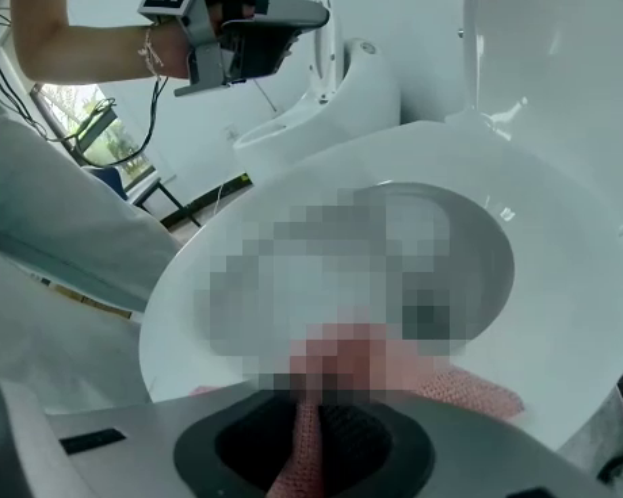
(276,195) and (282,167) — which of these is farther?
(282,167)

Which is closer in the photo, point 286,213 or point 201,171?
point 286,213

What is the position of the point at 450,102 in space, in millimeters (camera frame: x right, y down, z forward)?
(498, -547, 590)

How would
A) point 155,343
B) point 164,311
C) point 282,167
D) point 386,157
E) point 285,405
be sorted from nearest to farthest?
point 285,405
point 155,343
point 164,311
point 386,157
point 282,167

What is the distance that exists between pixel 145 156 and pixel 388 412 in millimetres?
1866

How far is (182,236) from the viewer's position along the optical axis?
4.442ft

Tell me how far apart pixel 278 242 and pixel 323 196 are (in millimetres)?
84

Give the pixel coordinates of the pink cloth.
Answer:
(476, 394)

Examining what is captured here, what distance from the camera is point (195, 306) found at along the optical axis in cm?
20.0

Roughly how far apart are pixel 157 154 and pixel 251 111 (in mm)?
746

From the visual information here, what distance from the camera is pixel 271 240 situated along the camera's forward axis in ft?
0.845

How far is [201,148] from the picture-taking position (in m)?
1.317

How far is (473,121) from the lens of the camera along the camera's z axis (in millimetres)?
235

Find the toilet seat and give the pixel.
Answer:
(577, 292)

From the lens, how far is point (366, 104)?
60.8cm

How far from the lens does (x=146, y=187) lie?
1061 mm

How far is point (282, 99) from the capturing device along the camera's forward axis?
1.224 metres

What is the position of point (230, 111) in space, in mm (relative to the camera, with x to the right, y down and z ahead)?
(-532, -935, 1215)

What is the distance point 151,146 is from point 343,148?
163.0 cm
